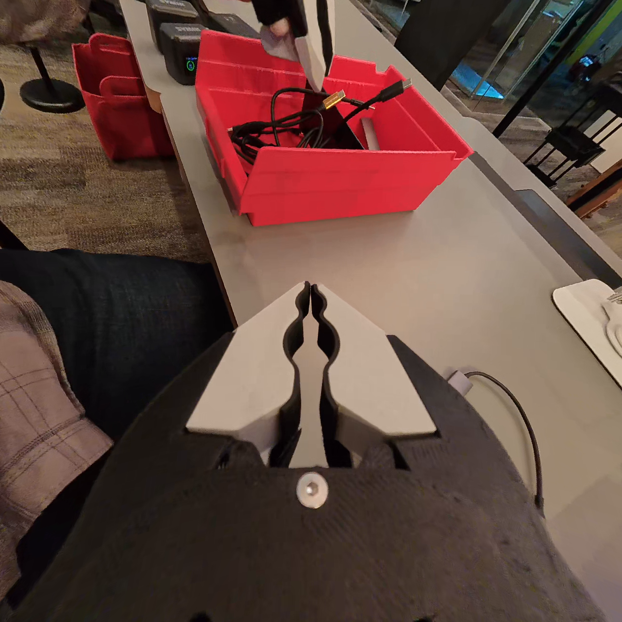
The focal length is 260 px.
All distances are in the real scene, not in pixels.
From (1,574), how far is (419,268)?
421 millimetres

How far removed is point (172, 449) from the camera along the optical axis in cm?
6.0

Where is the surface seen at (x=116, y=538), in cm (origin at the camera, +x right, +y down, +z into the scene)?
(-3.2, 3.8, 4.3)

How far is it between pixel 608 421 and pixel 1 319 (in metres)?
0.61

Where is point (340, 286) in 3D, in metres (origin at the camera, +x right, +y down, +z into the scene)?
(0.035, -0.029, 0.305)

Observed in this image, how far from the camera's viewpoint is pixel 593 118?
9.535ft

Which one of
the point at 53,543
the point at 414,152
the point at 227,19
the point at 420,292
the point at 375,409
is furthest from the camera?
the point at 227,19

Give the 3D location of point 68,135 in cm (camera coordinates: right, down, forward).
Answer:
(-110.6, -80.1, 119.2)

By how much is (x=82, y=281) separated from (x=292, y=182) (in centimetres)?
22.0

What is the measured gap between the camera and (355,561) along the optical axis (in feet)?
0.14

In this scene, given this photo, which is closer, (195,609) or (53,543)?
(195,609)

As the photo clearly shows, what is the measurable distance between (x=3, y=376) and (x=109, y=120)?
1.32 metres

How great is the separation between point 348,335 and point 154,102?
545 mm

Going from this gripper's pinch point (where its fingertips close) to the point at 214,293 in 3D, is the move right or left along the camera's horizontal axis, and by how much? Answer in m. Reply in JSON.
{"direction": "left", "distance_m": 0.117}

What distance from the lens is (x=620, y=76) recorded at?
4.981ft

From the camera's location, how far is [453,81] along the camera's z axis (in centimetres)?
303.4

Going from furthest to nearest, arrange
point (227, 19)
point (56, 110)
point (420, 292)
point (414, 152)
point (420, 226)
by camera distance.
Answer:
1. point (56, 110)
2. point (227, 19)
3. point (420, 226)
4. point (420, 292)
5. point (414, 152)

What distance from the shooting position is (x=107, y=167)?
3.823 ft

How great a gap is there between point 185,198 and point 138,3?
0.72 m

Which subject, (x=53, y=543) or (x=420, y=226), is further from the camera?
(x=420, y=226)

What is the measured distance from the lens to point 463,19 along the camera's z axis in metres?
0.86

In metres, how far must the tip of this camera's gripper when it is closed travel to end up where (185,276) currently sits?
0.22

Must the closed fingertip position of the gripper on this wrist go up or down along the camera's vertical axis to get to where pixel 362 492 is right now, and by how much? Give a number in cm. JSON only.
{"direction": "down", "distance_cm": 5.0}

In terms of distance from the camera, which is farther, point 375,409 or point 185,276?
point 185,276

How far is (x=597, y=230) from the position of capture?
2195 millimetres

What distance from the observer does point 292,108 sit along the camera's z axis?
0.39 m

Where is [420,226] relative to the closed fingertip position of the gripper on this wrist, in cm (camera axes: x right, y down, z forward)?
(16.7, -11.4, 24.9)
